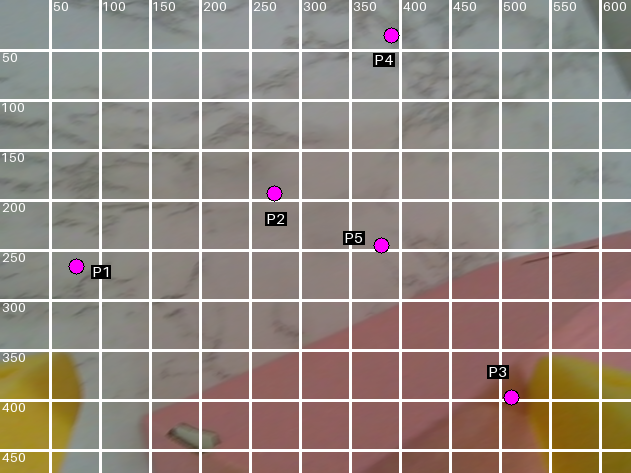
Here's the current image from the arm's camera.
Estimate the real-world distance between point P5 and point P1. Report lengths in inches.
6.2 inches

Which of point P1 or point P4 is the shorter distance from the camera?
Point P1

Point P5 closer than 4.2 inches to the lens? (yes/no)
No

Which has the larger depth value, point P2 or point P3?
Point P2

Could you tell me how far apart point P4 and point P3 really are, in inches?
11.2 inches

